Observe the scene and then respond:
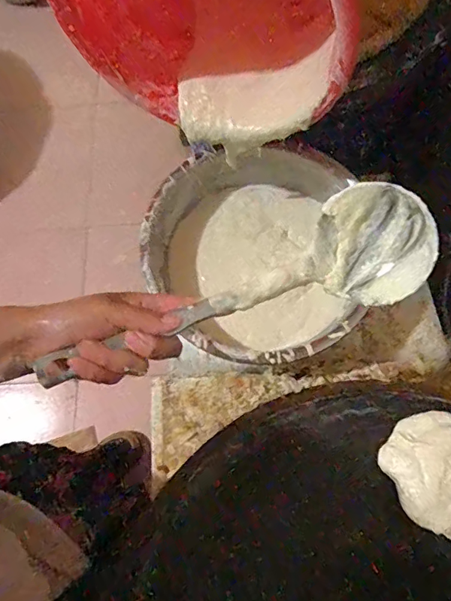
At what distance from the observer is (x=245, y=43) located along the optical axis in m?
0.71

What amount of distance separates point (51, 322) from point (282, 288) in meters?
0.20

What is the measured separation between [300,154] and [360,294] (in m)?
0.50

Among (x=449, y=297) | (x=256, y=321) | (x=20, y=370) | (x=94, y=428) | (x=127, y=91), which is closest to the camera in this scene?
(x=20, y=370)

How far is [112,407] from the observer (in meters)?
1.42

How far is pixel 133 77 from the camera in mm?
642

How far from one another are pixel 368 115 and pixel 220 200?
0.32m

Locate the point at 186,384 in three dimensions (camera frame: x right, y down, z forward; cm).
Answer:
(-6.6, 14.3, 80.2)

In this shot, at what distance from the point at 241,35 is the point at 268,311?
440 millimetres

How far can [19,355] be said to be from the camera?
390 mm

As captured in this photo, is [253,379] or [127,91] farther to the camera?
[253,379]

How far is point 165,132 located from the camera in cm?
72.8

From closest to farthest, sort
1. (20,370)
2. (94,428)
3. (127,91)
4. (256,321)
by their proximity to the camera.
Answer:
(20,370)
(127,91)
(256,321)
(94,428)

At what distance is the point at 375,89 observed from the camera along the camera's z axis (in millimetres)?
791

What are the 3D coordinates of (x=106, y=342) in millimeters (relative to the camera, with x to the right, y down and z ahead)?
(-98, 34, 388)

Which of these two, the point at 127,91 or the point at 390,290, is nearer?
the point at 390,290

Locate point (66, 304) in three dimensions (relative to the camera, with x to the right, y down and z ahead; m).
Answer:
(-0.135, 0.003, 0.400)

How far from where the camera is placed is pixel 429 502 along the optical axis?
1.434 feet

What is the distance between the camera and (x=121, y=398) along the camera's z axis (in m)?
1.43

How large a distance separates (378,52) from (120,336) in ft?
2.19

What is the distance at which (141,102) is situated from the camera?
68.0cm

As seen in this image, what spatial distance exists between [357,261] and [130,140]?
44.2 cm

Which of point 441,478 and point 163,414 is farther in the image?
point 163,414
